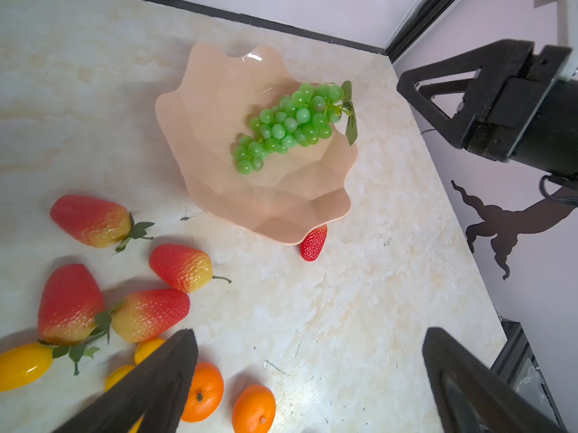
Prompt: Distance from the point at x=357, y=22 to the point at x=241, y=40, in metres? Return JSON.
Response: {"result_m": 0.332}

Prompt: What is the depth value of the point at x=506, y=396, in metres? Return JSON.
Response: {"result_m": 0.058}

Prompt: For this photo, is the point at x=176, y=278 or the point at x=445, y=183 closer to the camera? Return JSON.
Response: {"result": "point at x=176, y=278"}

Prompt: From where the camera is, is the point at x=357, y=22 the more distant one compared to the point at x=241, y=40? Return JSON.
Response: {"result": true}

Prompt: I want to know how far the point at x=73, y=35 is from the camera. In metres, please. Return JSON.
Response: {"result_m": 0.281}

